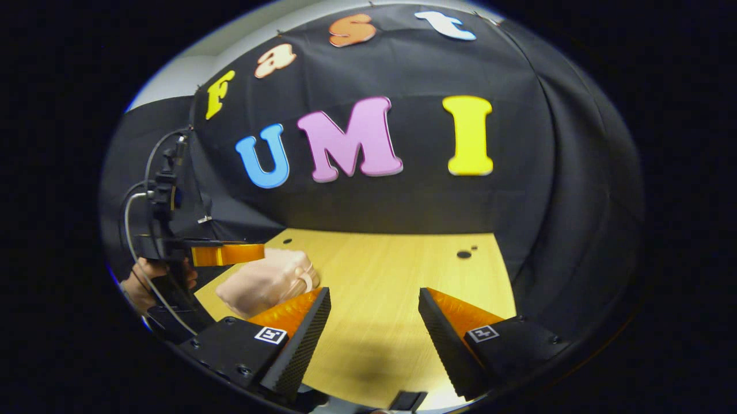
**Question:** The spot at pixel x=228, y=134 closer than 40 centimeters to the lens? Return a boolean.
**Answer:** false

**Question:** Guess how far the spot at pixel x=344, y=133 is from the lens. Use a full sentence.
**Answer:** The depth of the spot at pixel x=344, y=133 is 59.1 centimeters.

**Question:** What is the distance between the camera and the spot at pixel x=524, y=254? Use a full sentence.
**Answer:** The distance from the camera to the spot at pixel x=524, y=254 comes out to 62.4 centimeters.

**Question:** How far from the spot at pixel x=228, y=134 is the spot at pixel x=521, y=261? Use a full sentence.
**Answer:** Measured in 3D, the distance from the spot at pixel x=521, y=261 to the spot at pixel x=228, y=134 is 167.9 centimeters.

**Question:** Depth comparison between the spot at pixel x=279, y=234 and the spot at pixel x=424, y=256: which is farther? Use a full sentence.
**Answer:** Between the spot at pixel x=279, y=234 and the spot at pixel x=424, y=256, the object deeper in the scene is the spot at pixel x=279, y=234.

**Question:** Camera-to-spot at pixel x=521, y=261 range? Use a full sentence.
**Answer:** The z-distance from the camera to the spot at pixel x=521, y=261 is 64.7 centimeters.

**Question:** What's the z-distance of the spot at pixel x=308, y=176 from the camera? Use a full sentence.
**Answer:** In camera coordinates, the spot at pixel x=308, y=176 has a depth of 72.2 centimeters.

